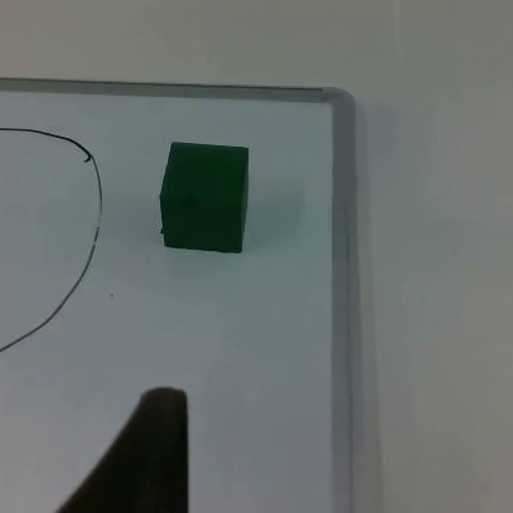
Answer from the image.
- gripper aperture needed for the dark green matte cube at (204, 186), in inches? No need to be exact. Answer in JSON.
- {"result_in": 2}
